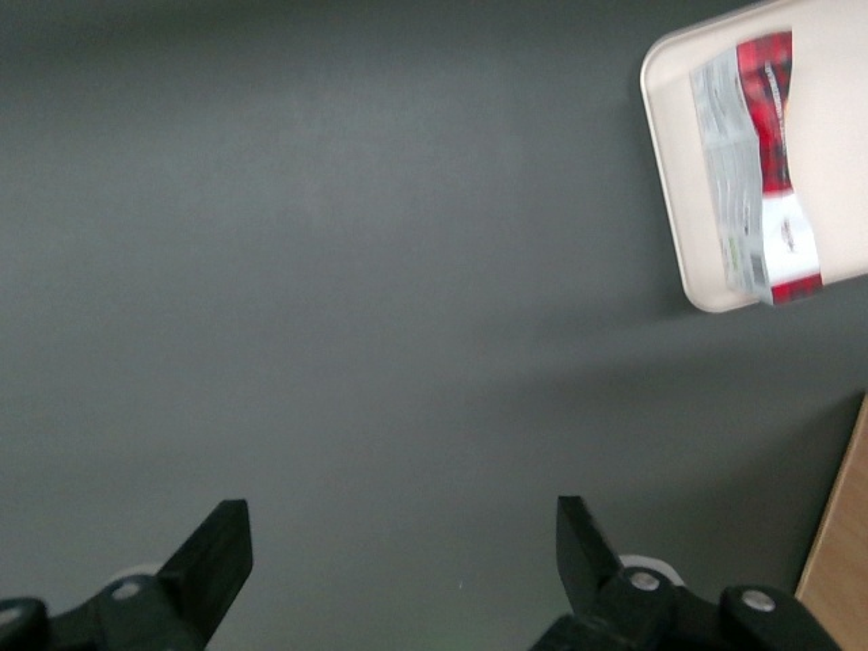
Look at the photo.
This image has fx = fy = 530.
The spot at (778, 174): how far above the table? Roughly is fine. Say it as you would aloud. one hundred three millimetres
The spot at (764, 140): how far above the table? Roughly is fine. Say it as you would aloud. one hundred millimetres
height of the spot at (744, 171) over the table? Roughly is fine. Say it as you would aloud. sixty-nine millimetres
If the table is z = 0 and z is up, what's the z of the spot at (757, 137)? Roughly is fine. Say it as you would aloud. ninety-six millimetres
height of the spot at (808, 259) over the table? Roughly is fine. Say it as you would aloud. one hundred three millimetres
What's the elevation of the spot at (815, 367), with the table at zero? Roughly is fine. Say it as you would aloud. zero millimetres
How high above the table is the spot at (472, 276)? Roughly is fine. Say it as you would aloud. zero millimetres
